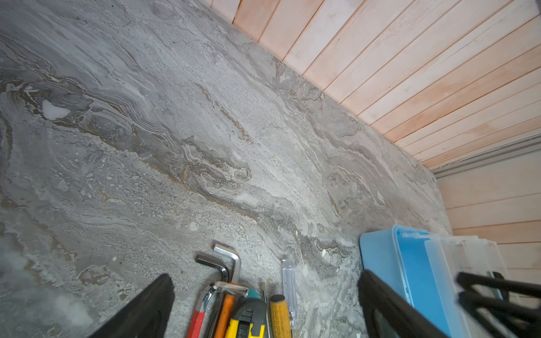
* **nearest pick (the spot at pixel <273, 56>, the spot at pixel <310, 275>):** spot at pixel <310, 275>
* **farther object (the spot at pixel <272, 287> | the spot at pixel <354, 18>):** spot at pixel <354, 18>
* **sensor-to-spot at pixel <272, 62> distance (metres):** 0.420
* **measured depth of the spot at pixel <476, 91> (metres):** 0.496
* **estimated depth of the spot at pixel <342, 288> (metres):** 0.317
